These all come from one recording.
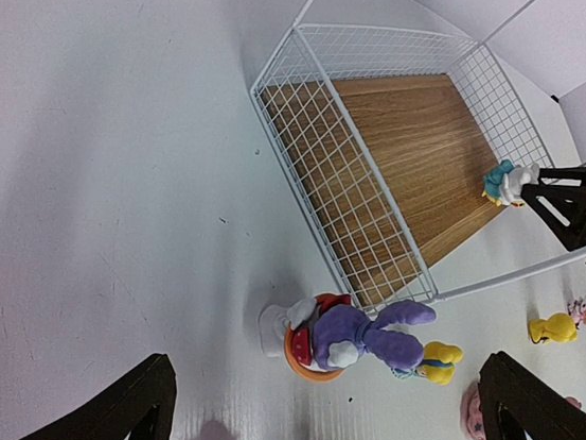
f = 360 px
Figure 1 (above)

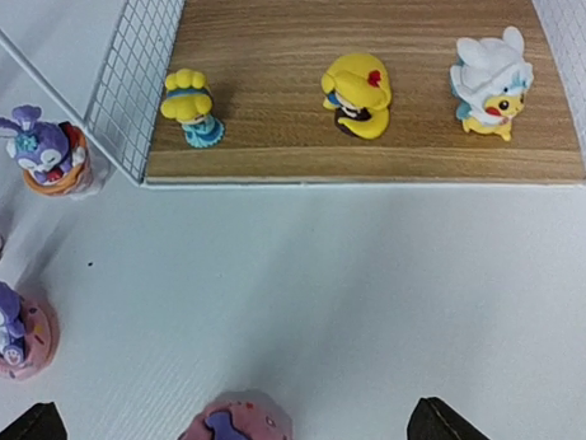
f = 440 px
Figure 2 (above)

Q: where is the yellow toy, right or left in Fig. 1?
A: Right.
